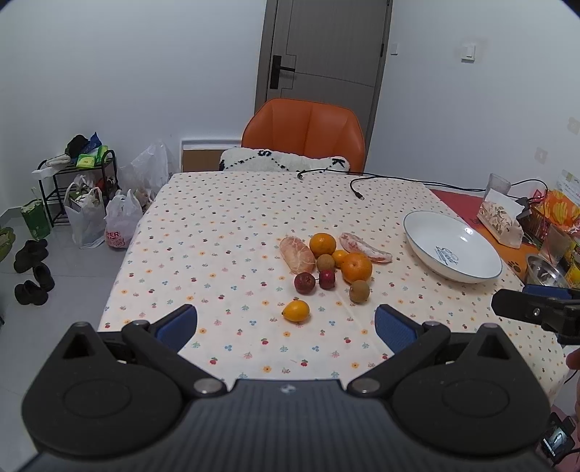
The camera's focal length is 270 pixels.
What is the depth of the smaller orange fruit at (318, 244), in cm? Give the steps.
True size ≈ 3.8 cm
Edge pixels: (309, 247), (335, 241)
Size in the image = √((335 - 309)² + (247 - 241)²) = 27 px
Depth = focal length · true size / size in the image = 270 · 3.8 / 27 = 38.0 cm
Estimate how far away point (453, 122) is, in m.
1.066
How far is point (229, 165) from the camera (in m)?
0.923
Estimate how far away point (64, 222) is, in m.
1.611
